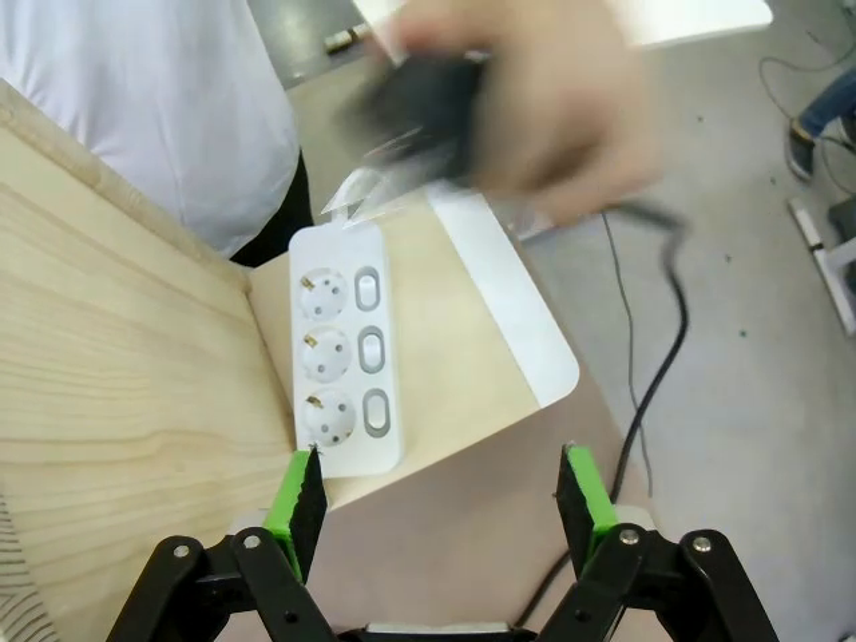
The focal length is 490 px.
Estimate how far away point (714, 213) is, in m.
1.356
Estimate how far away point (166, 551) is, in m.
0.085
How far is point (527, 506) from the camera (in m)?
0.378
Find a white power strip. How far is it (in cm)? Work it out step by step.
Position in the image: (343, 348)
Endpoints: (332, 222), (351, 474)
Size in pixels = √((351 − 332)² + (474 − 222)²) = 253 px
Real size ≈ 17.3 cm
Distance = focal length × real size ÷ size in pixels = 490 × 17.3 ÷ 253 = 33.5 cm
